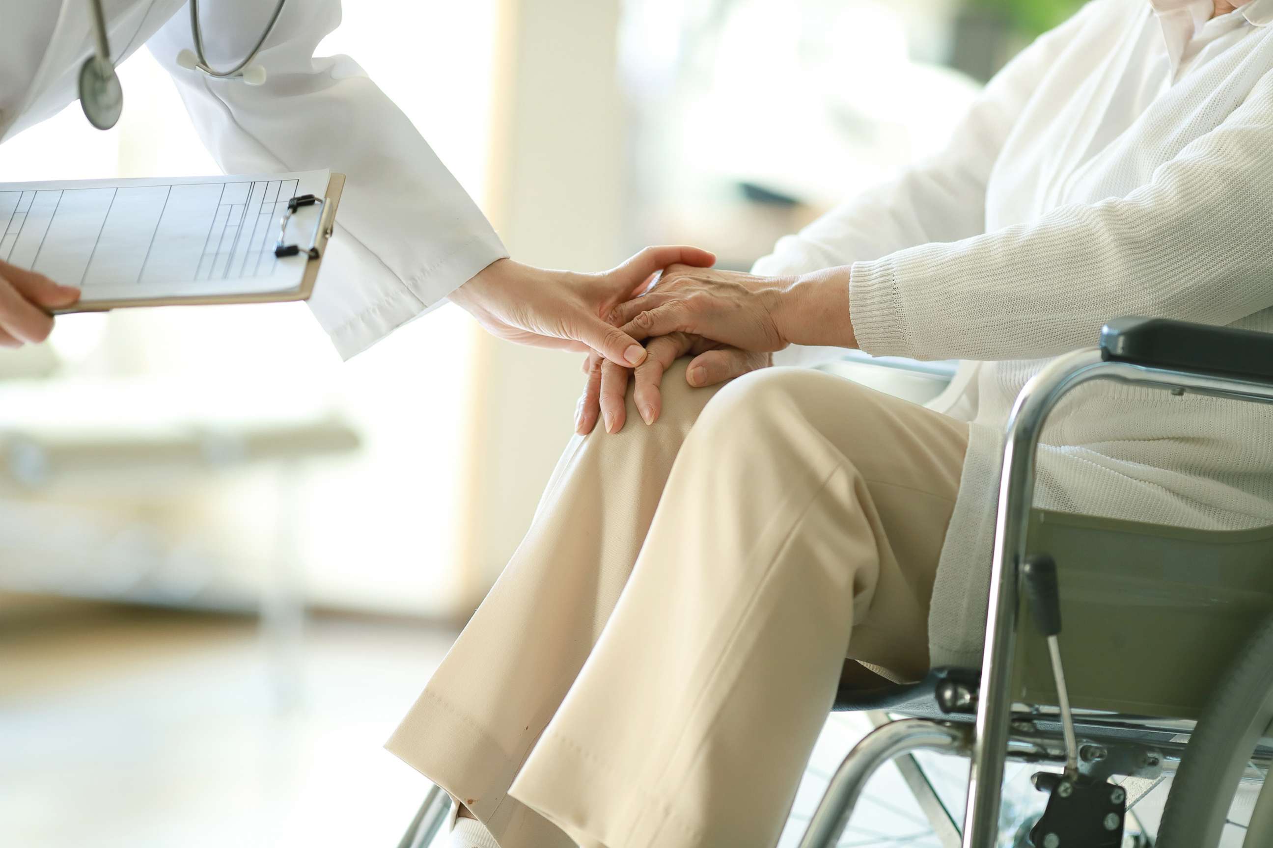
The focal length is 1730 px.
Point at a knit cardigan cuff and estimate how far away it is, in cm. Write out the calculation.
Position in the image: (877, 309)
Endpoints: (867, 262), (887, 355)
Apparent size = √((887 - 867)² + (355 - 262)²) = 95 px
Real size ≈ 7.5 cm
Distance = focal length · real size / apparent size = 1730 · 7.5 / 95 = 136.6 cm
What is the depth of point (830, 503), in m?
1.21
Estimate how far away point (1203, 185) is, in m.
1.32
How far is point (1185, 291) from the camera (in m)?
1.31
